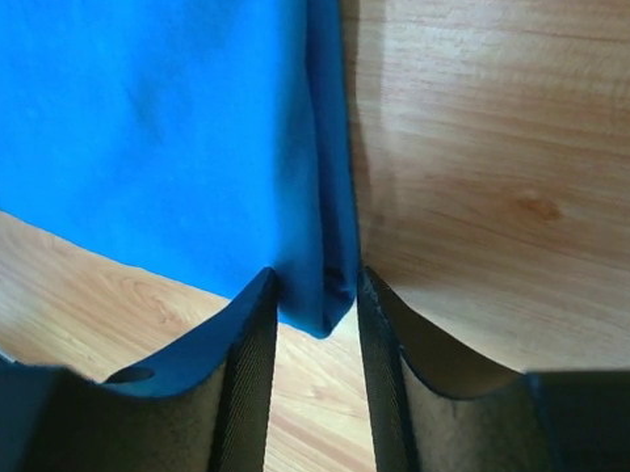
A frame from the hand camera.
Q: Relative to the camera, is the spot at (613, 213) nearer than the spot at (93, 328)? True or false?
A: true
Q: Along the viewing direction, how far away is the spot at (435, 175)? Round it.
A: The camera is 5 in from the spot at (435, 175).
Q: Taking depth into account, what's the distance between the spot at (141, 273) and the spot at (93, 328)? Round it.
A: 4 in
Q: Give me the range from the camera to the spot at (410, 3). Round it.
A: The depth is 4 in.
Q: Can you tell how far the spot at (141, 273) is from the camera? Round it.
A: That's 9 in.
